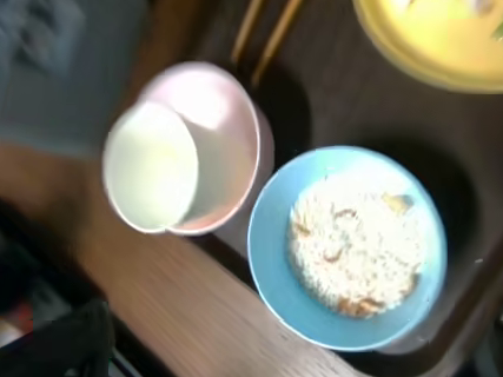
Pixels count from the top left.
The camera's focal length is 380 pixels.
In this image, is the bowl near (342, 333) narrower than 5 centimeters?
Options: Yes | No
No
what depth is the yellow plate near (434, 39) at
Options: 24.4 centimeters | 5.8 centimeters | 11.9 centimeters
24.4 centimeters
